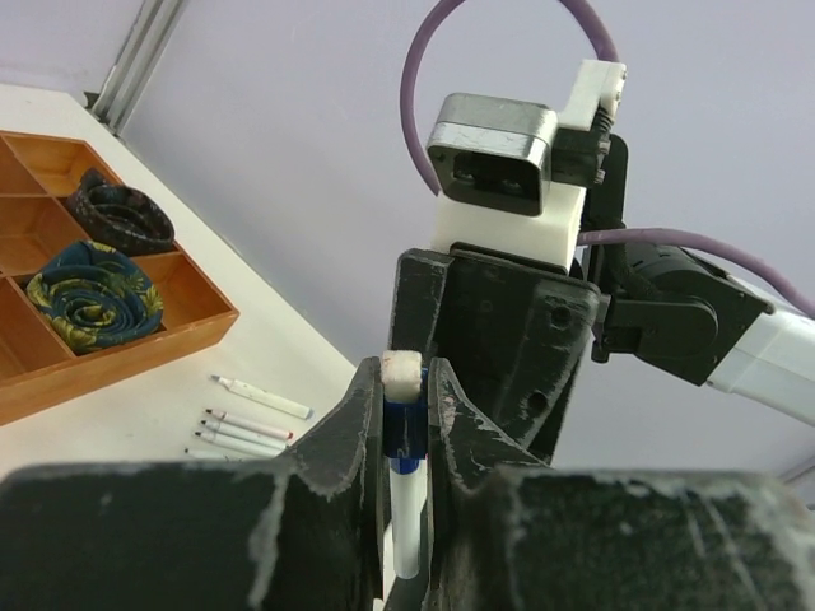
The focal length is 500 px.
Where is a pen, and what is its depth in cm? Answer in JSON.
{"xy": [247, 391], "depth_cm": 49.3}
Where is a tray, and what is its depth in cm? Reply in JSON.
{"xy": [43, 374], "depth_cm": 32.1}
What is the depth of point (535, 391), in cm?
18.6
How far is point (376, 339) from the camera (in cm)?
72.1
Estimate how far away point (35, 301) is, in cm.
35.0
